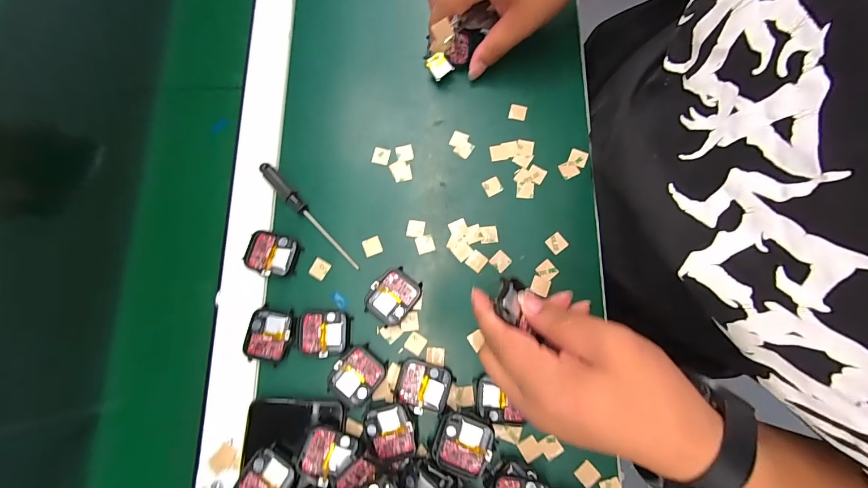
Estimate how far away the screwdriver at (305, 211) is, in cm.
33.6
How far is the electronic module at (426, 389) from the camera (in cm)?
30.3
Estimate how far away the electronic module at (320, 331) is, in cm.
31.4
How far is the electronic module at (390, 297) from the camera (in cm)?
31.9
